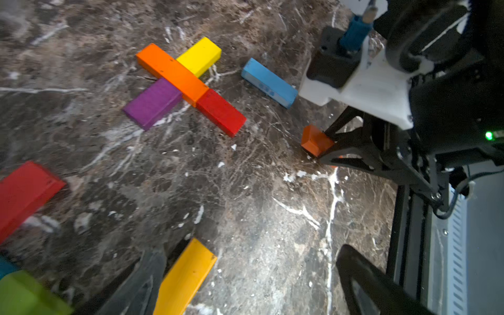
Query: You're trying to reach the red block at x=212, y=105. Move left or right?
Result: Pretty sure it's left.
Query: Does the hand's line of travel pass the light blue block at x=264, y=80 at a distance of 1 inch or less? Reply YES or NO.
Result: NO
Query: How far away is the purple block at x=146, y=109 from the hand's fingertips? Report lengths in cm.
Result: About 18 centimetres from the purple block at x=146, y=109.
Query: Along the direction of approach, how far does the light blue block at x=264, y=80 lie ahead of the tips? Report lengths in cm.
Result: About 22 centimetres.
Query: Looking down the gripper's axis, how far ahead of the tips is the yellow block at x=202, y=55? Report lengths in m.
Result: Estimated 0.21 metres.
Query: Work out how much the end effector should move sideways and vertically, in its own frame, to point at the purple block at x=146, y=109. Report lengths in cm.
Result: Move the gripper 11 centimetres to the left and 4 centimetres up.
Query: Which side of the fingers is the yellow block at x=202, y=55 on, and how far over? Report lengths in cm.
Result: Probably 6 centimetres to the left.
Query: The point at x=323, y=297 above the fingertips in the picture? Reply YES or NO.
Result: NO.
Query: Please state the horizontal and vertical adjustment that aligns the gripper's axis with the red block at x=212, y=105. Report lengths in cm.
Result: The alignment correction needed for the red block at x=212, y=105 in gripper coordinates is 4 centimetres to the left and 4 centimetres up.
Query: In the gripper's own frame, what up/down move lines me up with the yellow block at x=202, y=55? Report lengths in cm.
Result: The gripper should go 9 centimetres up.
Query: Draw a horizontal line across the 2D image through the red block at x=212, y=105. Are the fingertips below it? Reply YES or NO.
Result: YES.
